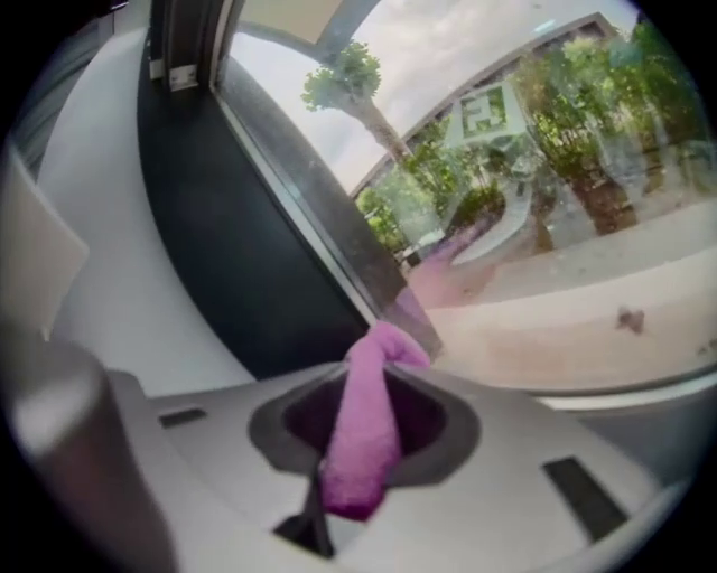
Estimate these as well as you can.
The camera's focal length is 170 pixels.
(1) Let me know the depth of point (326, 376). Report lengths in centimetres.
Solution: around 8.3 centimetres
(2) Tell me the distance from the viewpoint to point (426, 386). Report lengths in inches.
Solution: around 2.8 inches
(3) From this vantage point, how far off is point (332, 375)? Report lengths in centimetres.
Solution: around 8.6 centimetres
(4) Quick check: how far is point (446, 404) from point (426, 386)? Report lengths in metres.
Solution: around 0.016 metres
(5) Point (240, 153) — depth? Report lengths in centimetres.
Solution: around 13.8 centimetres
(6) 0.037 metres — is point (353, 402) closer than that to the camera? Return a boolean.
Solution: false
